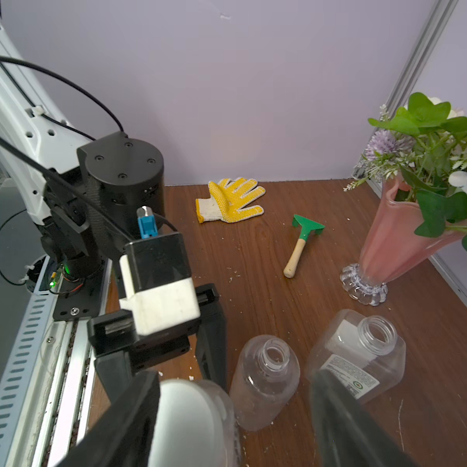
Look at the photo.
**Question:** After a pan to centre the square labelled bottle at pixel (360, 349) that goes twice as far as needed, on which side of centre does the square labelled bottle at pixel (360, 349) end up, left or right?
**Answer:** left

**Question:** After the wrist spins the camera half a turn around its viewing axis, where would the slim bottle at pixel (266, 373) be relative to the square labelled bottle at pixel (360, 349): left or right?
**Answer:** right

